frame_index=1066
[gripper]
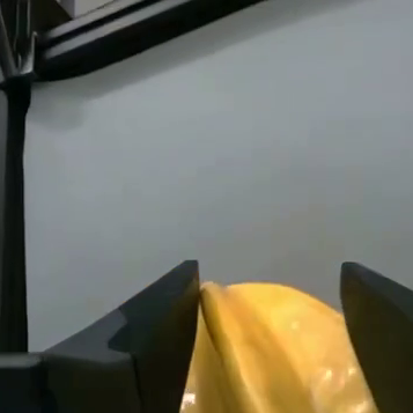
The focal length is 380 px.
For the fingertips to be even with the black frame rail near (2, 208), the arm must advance 7.8 cm.
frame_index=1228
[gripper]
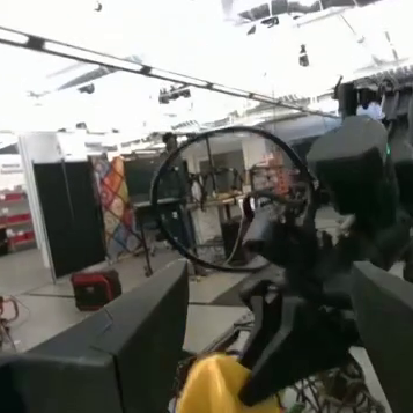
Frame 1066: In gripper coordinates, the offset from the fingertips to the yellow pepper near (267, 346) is 0.2 cm to the left, 1.2 cm down and 1.5 cm back.
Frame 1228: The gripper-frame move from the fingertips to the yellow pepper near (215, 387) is 2.5 cm to the left, 14.4 cm down and 10.1 cm forward.
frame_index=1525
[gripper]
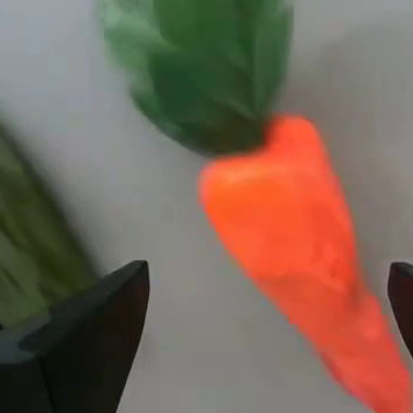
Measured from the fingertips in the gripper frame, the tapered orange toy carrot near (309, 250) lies 1.2 cm to the right, 0.6 cm up and 0.6 cm forward.
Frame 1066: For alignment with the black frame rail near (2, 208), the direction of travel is left.
